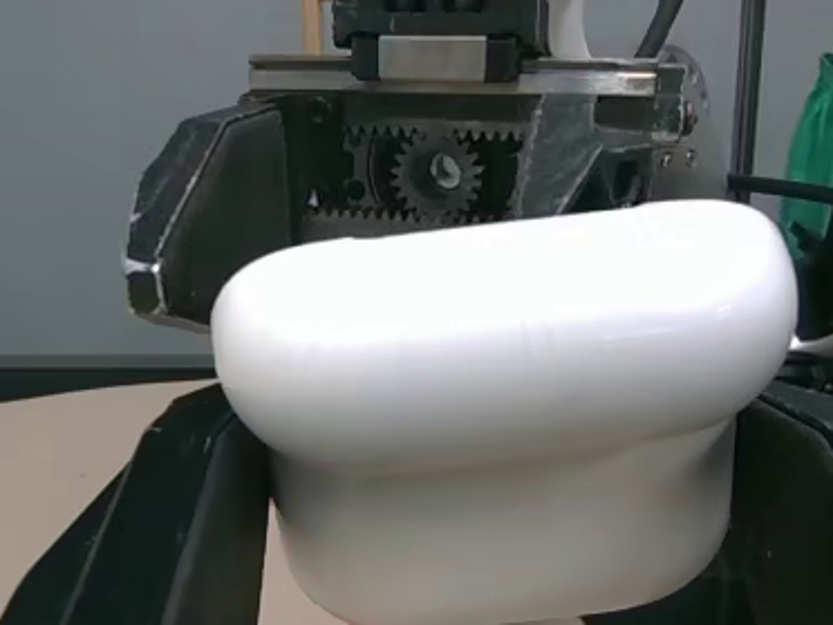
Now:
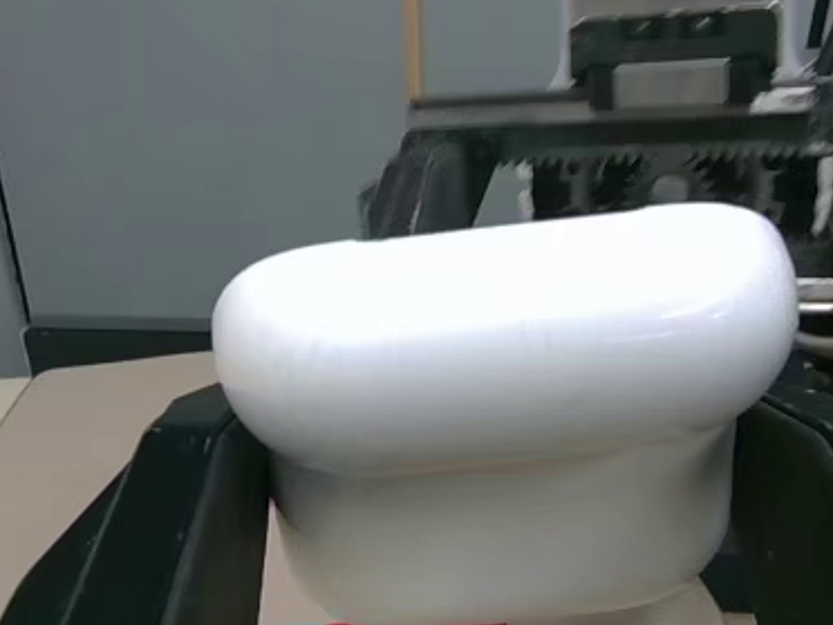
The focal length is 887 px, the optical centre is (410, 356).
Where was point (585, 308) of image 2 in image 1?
moved
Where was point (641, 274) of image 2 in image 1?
moved
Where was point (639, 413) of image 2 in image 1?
moved
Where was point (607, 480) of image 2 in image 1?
moved
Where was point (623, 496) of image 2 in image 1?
moved
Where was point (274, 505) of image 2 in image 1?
on the gripper
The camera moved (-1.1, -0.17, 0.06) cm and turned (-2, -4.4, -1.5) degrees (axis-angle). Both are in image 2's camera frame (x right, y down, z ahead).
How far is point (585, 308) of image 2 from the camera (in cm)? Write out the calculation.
Match in image 1: it moved, so can't triangulate
Depth ≈ 7.5 cm
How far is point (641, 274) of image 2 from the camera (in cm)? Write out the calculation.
Match in image 1: it moved, so can't triangulate
Depth ≈ 7.5 cm
